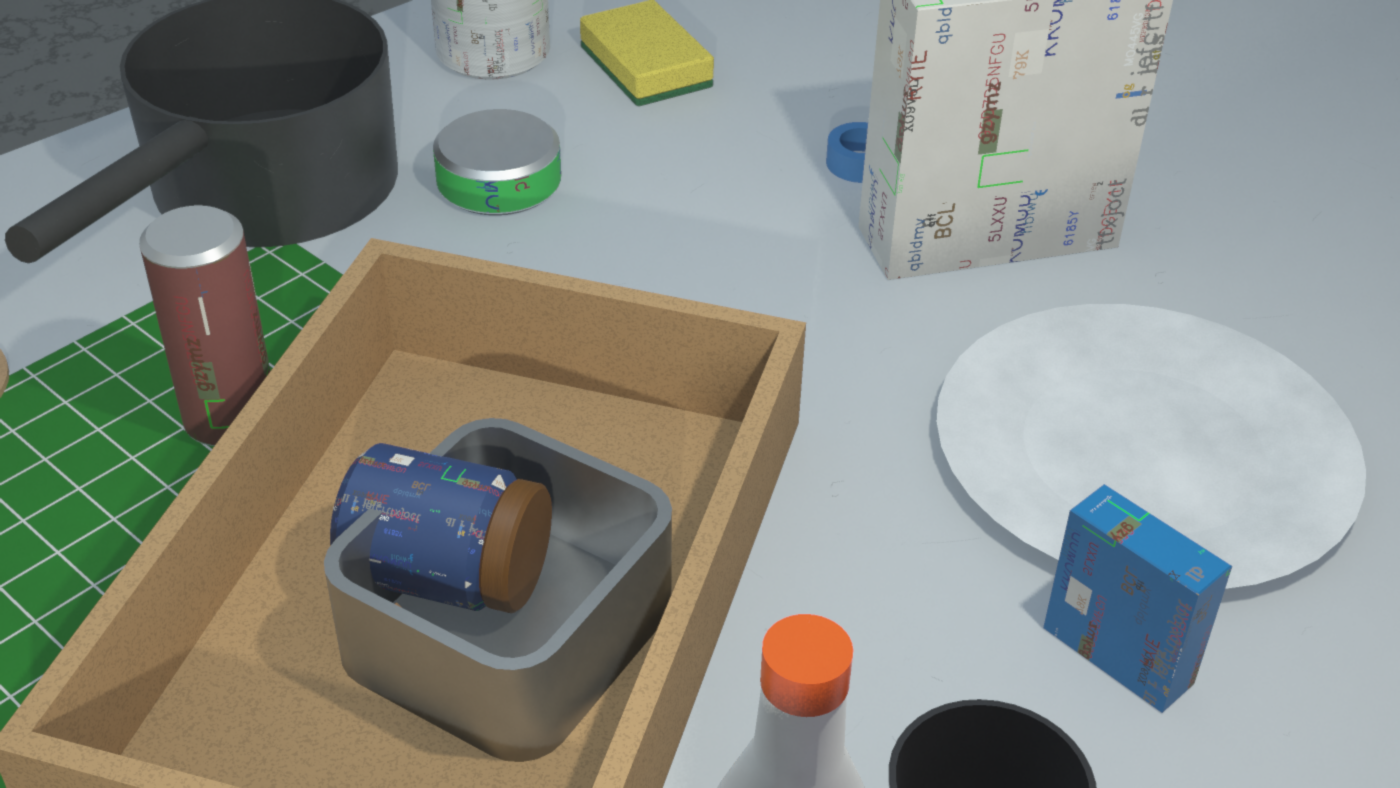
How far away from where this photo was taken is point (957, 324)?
1061 mm

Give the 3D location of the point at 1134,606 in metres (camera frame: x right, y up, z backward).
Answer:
(0.207, -0.101, -0.814)

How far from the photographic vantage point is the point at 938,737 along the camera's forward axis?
72.0cm

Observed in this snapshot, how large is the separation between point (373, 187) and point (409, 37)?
0.232 m

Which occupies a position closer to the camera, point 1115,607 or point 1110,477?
point 1115,607

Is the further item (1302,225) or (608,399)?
(1302,225)

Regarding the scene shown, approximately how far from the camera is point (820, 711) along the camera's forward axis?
561 mm

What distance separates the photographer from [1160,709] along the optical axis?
32.82 inches

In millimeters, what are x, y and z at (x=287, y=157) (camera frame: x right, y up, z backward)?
(-258, 148, -1068)

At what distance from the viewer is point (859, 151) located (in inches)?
47.52

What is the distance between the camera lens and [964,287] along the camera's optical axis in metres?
1.090

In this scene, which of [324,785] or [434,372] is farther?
[434,372]

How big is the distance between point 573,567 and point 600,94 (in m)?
0.480

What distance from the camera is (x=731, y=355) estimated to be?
37.58 inches

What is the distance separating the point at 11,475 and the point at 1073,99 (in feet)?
2.144

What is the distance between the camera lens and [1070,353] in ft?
3.373

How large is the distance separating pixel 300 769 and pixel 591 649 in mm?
146
